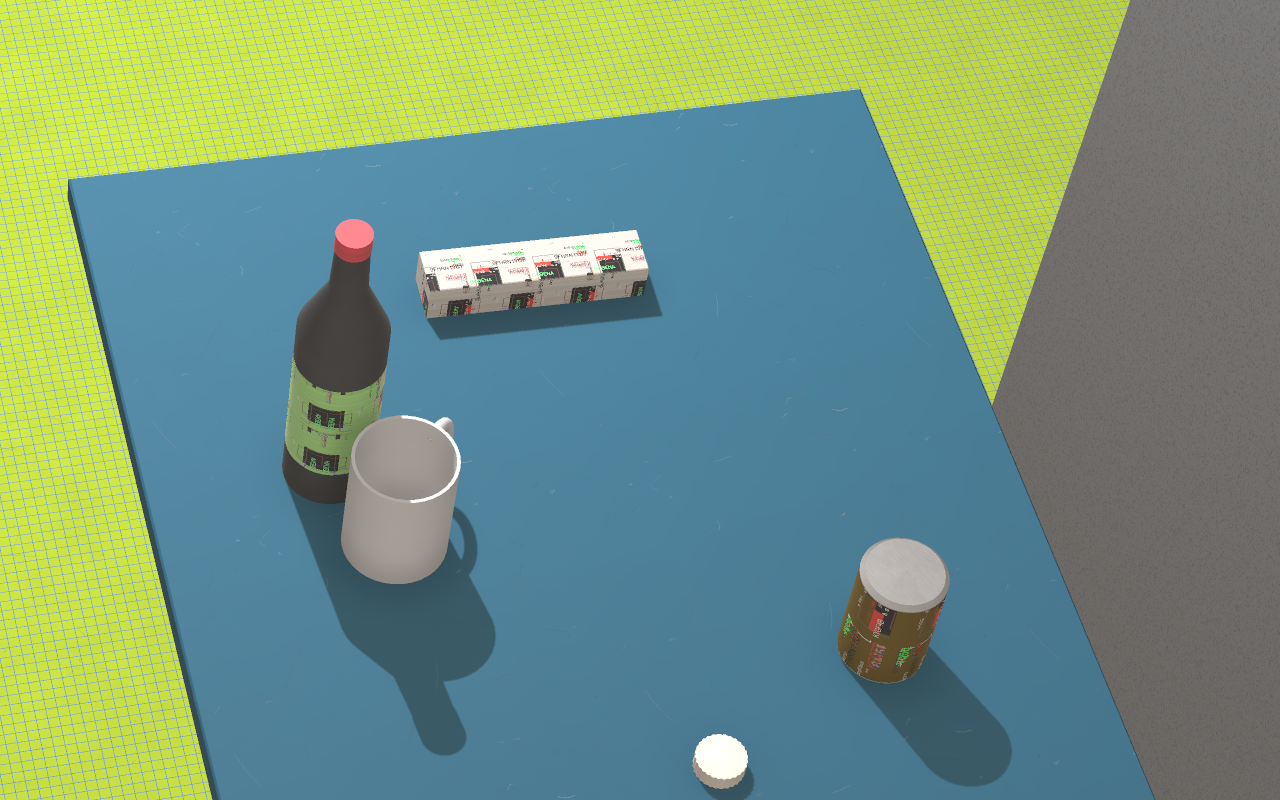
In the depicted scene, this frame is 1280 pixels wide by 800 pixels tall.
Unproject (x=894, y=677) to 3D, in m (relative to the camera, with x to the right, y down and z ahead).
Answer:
(0.209, 0.228, 3.022)

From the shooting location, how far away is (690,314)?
3251 millimetres

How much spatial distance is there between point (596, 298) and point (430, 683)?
43.9cm

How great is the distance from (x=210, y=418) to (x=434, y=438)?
0.728ft

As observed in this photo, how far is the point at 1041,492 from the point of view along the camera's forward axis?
3.85m

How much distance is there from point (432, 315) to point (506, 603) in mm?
306

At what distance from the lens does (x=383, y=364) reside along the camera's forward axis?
2.96m

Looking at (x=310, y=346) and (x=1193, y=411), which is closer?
(x=310, y=346)

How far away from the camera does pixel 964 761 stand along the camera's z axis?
2995 mm

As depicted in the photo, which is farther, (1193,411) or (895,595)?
(1193,411)

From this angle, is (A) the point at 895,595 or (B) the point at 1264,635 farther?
(B) the point at 1264,635

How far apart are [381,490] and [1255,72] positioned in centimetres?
85.8

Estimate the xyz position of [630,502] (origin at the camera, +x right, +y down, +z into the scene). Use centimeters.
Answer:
(-0.8, 8.7, 311.3)

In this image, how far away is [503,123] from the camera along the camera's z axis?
4190mm

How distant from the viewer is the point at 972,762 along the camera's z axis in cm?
299.6

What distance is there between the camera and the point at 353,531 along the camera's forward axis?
118.16 inches

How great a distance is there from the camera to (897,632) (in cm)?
297.1

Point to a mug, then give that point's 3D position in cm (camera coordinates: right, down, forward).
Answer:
[400,498], at (-20.0, 8.2, 307.7)

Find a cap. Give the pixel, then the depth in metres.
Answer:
(720, 761), 2.945 metres
